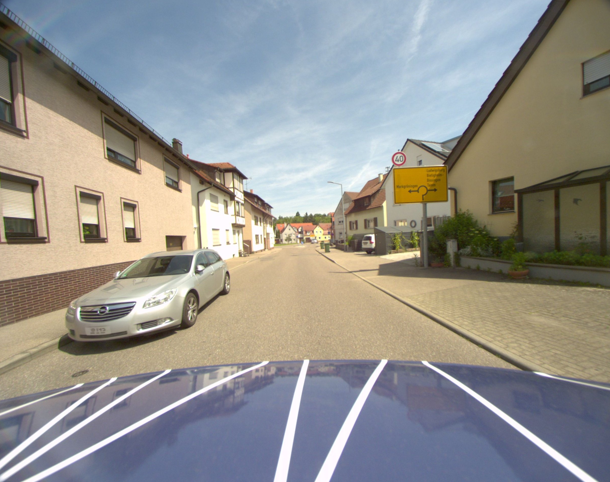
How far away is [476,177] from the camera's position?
9.31m

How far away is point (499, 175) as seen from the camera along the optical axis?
8496 mm

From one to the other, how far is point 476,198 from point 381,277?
5001 mm

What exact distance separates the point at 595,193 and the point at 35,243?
13.8 m

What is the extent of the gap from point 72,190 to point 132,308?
525cm

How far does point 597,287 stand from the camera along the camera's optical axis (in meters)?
4.93

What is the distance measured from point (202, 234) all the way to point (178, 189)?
5276 mm

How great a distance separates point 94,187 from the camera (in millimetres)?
7183

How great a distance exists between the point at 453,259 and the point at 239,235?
21.6 metres

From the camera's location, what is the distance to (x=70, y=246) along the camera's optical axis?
622 cm

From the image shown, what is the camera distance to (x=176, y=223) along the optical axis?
12.5m

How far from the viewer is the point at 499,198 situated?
351 inches

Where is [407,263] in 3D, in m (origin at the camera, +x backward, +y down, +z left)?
(-11.95, 1.19, -5.30)

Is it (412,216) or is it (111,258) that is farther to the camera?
(412,216)

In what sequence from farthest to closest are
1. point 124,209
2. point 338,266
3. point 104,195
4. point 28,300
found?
point 338,266
point 124,209
point 104,195
point 28,300

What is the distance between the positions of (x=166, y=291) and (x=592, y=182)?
11172mm

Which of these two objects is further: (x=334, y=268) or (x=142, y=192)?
(x=334, y=268)

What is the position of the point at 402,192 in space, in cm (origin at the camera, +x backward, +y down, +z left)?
(-941, -197, -396)

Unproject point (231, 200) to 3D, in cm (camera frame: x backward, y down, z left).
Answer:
(-2326, -407, 739)

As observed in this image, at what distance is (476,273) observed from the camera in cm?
801

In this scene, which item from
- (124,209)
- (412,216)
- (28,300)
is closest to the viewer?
(28,300)

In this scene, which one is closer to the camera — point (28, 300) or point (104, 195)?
point (28, 300)

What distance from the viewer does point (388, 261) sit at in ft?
44.3
